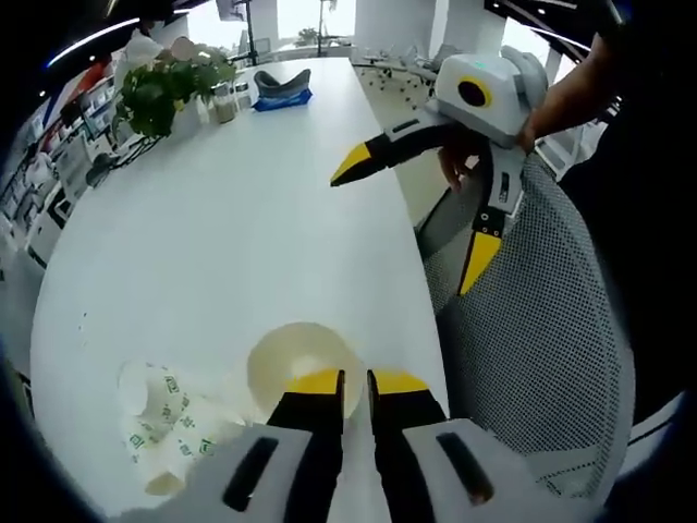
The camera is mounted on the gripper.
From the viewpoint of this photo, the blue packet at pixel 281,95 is 509 millimetres away.
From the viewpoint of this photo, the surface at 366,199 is 333 millimetres away.
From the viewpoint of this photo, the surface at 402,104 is 2571 millimetres away.
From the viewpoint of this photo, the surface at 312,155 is 395 millimetres away.
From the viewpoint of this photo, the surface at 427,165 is 1900 millimetres away.
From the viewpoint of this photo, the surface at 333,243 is 289 millimetres away.
